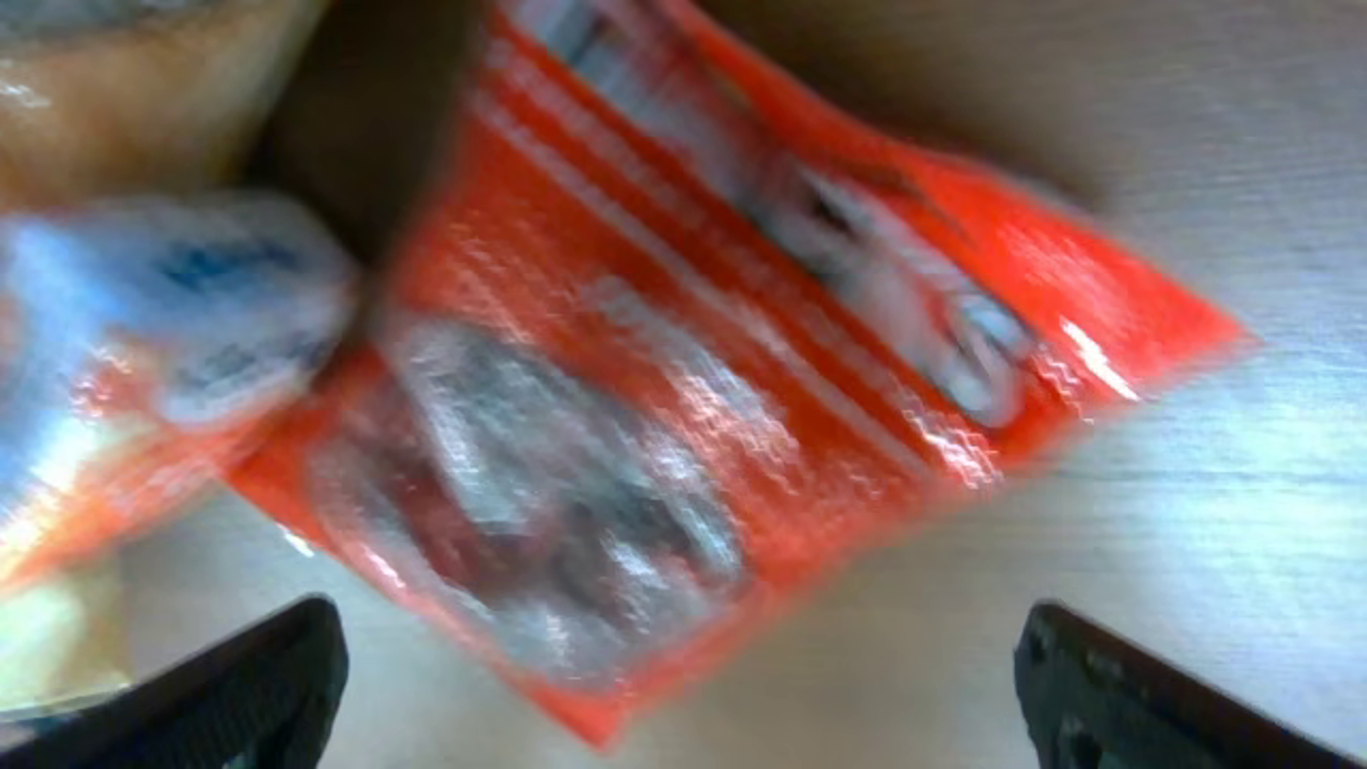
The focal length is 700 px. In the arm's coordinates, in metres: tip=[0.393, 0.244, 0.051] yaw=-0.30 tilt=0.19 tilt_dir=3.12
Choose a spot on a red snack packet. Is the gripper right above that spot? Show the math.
Red snack packet: pixel (748, 327)
Going straight down, the gripper lands at: (701, 531)
Offset right in the picture ≈ 0.006 m
Offset up in the picture ≈ 0.036 m
Picture right, in the arm's axes = (cos(yaw), sin(yaw)) = (cos(-0.30), sin(-0.30)) = (0.955, -0.296)
Picture up, in the arm's axes = (-sin(yaw), cos(yaw)) = (0.296, 0.955)
Move = offset right × picture right + offset up × picture up = 0.006 × (0.955, -0.296) + 0.036 × (0.296, 0.955) = (0.016, 0.033) m
Target = tip + move = (0.393, 0.244) + (0.016, 0.033) = (0.409, 0.277) m
Distance to move = √(0.016² + 0.033²) = 0.037 m
Lined up (within 0.02 m)? 0.037 ≥ 0.02, so no
